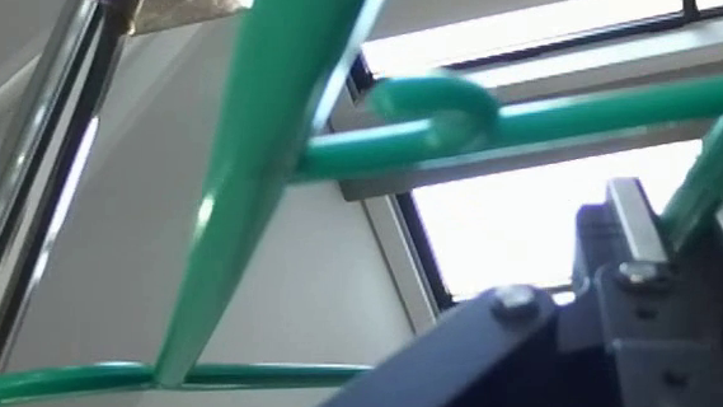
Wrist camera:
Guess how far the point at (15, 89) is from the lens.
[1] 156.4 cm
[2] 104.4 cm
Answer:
1
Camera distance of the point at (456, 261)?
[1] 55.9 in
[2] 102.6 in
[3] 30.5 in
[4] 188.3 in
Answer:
4
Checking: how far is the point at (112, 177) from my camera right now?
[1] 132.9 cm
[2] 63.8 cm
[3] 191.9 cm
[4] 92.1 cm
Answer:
3
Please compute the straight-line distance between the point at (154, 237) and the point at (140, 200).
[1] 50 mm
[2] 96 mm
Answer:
2
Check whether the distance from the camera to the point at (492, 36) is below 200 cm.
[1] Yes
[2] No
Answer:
2
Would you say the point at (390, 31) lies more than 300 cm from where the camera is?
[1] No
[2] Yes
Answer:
2
